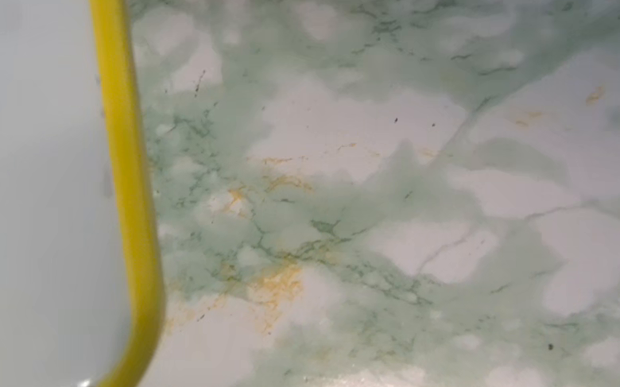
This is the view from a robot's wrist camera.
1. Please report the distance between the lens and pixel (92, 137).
The camera is 110mm from pixel (92, 137).
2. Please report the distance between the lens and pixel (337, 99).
The camera is 245mm from pixel (337, 99).
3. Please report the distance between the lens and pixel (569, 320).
The camera is 204mm from pixel (569, 320).
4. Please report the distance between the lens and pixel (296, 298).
The camera is 262mm from pixel (296, 298).
